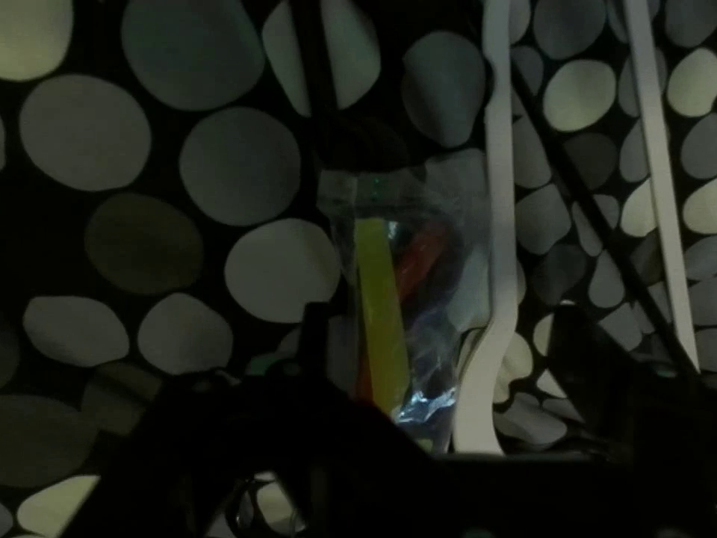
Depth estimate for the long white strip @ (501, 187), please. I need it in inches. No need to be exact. Roughly 9 in.
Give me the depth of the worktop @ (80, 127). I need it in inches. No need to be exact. I'd say 7 in.
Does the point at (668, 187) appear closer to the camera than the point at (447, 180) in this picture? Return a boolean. false
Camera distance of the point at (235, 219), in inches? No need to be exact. Somewhere near 8 in.
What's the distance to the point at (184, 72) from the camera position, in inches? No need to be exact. I'd say 7 in.
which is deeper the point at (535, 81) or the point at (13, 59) The more distant is the point at (535, 81).
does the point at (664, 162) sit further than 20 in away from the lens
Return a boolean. false
